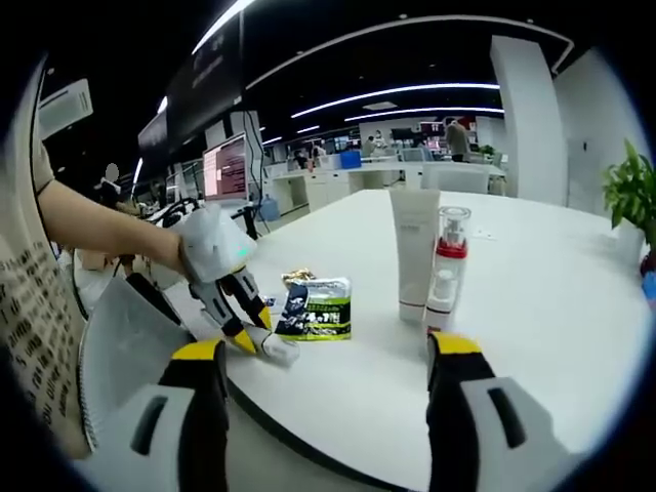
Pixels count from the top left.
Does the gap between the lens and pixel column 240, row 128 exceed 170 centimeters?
yes

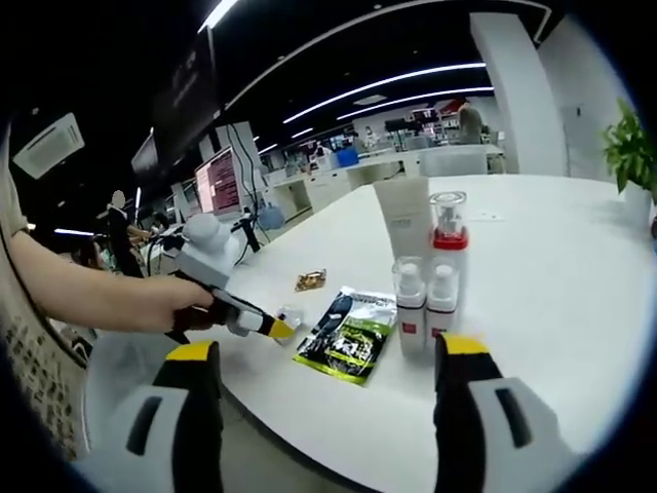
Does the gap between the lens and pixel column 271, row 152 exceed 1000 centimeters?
no

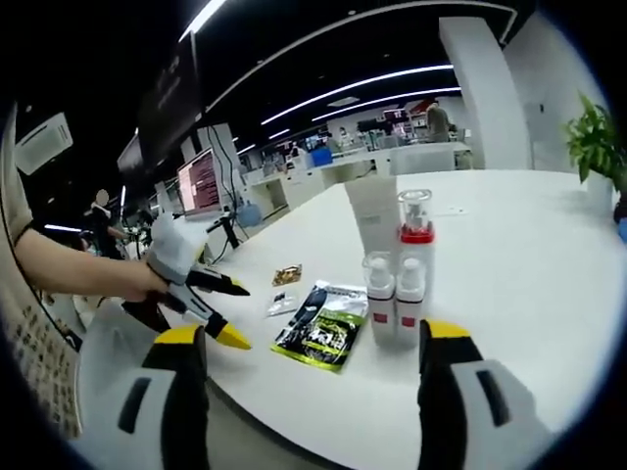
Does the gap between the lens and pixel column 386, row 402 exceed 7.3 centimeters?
yes

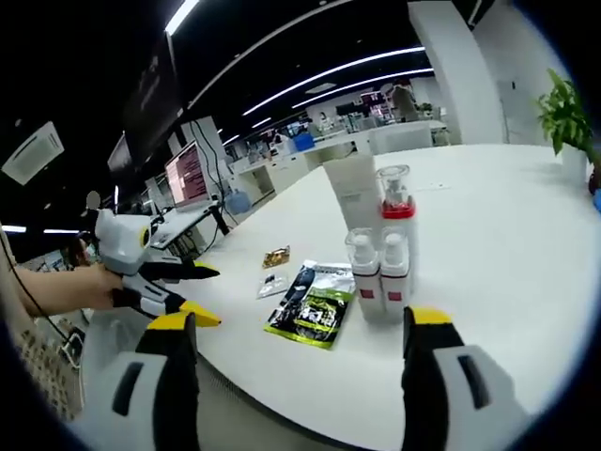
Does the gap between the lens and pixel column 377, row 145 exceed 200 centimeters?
no

